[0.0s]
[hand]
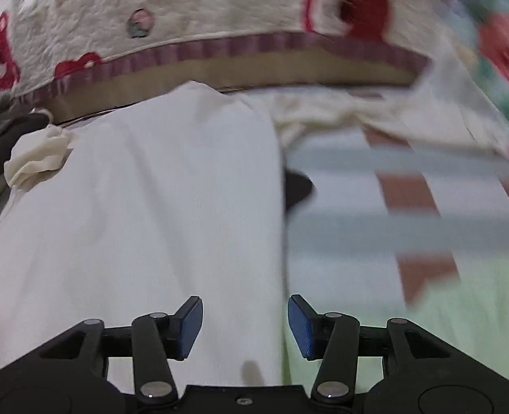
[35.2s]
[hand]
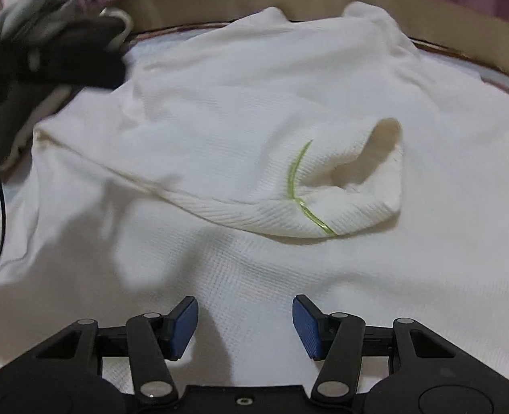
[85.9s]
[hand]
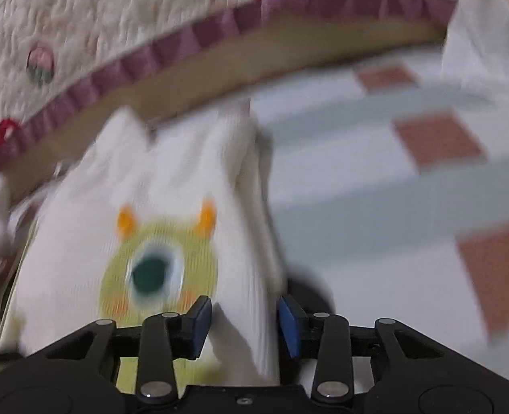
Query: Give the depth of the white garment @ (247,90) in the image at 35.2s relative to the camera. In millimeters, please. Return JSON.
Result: {"estimate_mm": 263}
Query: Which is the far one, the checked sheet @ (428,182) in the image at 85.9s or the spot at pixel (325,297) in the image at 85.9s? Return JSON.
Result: {"estimate": "checked sheet @ (428,182) in the image at 85.9s"}
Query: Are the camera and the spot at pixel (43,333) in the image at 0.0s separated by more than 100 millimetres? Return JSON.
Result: {"estimate": true}
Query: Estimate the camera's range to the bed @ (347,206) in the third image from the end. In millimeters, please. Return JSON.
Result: {"estimate_mm": 337}
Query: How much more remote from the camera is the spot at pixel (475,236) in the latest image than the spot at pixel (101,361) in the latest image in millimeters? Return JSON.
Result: {"estimate_mm": 88}
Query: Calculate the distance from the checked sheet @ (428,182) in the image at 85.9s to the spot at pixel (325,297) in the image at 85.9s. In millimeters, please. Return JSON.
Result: {"estimate_mm": 115}
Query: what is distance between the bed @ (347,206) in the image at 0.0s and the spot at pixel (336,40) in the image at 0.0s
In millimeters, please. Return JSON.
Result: {"estimate_mm": 354}
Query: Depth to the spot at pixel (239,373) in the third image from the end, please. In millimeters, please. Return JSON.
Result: {"estimate_mm": 217}
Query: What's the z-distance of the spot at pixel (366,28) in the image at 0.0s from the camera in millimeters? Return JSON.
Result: {"estimate_mm": 475}
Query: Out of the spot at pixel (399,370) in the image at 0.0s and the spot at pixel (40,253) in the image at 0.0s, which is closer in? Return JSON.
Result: {"estimate": "spot at pixel (399,370) in the image at 0.0s"}
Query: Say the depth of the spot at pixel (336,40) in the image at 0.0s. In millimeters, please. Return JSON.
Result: {"estimate_mm": 492}
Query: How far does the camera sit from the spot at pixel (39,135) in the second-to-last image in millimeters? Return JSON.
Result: {"estimate_mm": 304}
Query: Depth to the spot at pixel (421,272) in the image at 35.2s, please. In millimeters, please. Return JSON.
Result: {"estimate_mm": 153}
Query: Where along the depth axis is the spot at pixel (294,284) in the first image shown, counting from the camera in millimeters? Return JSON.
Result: {"estimate_mm": 277}
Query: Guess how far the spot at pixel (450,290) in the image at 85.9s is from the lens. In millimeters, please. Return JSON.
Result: {"estimate_mm": 138}
